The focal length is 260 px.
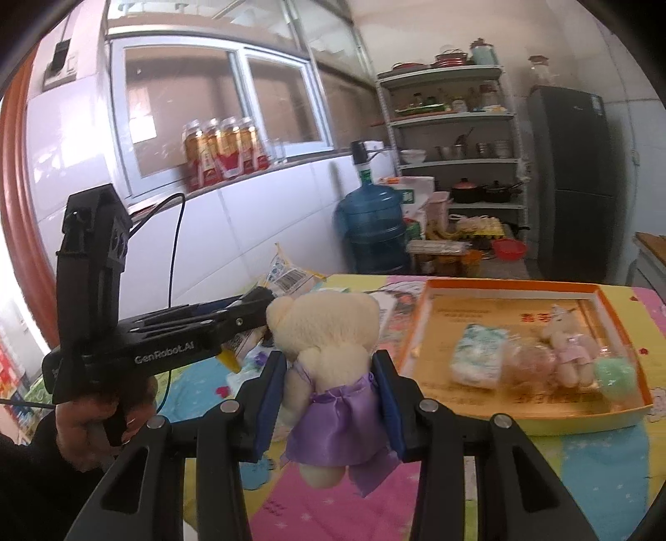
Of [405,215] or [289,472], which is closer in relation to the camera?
[289,472]

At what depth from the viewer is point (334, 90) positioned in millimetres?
1369

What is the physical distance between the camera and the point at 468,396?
0.693ft

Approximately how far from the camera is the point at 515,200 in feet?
4.863

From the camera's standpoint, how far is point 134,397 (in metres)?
0.108

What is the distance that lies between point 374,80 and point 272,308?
6.943ft

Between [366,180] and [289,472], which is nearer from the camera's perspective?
[289,472]

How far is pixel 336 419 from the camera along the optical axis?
92 mm

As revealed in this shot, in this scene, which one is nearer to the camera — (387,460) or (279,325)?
(387,460)

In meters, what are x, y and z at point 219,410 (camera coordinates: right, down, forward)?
(-0.036, 0.039, 0.072)

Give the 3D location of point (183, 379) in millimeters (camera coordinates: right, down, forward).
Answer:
(-241, 146, 351)

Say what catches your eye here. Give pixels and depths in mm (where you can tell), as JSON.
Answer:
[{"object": "green pompom", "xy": [615, 372]}, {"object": "tissue pack", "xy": [478, 353], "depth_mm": 224}, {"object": "small pink-dressed bear", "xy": [570, 350]}, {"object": "purple dress", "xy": [334, 426], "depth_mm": 91}, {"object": "orange tray", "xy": [537, 420]}]

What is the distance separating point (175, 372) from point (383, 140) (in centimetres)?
207.6

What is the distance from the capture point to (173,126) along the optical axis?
507mm

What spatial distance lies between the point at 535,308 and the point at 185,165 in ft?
2.689

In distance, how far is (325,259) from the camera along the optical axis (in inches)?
39.43

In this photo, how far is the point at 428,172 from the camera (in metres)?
1.886

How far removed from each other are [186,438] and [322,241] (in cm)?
94.8
